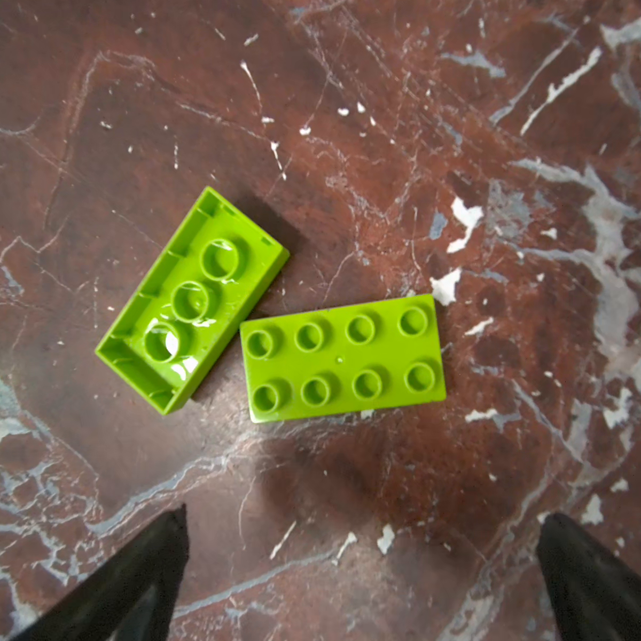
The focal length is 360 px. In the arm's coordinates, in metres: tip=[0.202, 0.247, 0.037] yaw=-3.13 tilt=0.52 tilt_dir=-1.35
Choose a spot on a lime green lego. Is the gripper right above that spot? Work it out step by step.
Lime green lego: at (212, 272)
Going straight down, the gripper lands at: (364, 483)
Offset right in the picture: about -0.049 m
Offset up in the picture: about 0.067 m
Picture right, in the arm's axes = (cos(yaw), sin(yaw)) = (cos(-3.13), sin(-3.13)) = (-1.000, -0.012)
Picture up, in the arm's axes = (-sin(yaw), cos(yaw)) = (0.012, -1.000)
Move = offset right * picture right + offset up * picture up = -0.049 * (-1.000, -0.012) + 0.067 * (0.012, -1.000) = (0.050, -0.066) m
Target = tip + move = (0.202, 0.247) + (0.050, -0.066) = (0.252, 0.181) m
Length of the move = sqrt(0.050^2 + (-0.066)^2) = 0.083 m
Lined up (within 0.02 m)? 0.083 >= 0.02, so no
